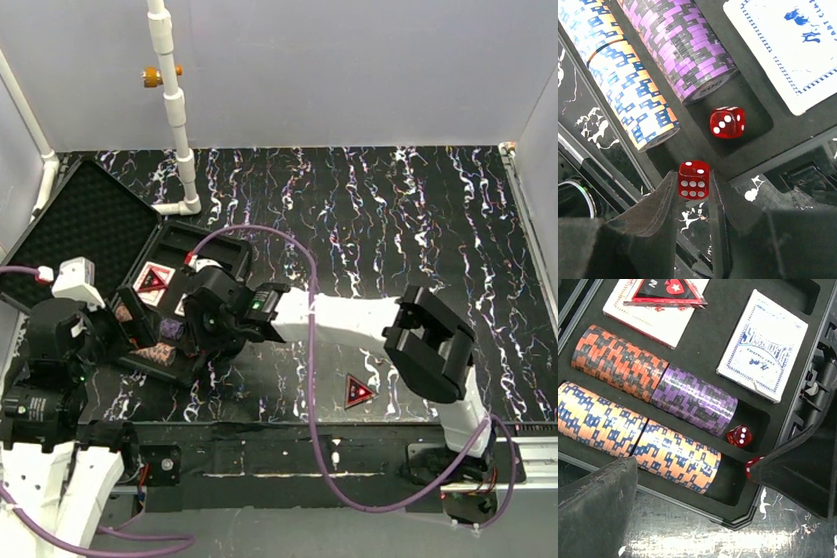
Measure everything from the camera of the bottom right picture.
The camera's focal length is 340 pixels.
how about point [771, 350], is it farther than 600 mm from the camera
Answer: no
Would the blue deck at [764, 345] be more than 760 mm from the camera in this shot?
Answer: no
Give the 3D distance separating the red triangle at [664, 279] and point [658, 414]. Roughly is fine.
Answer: 115 mm
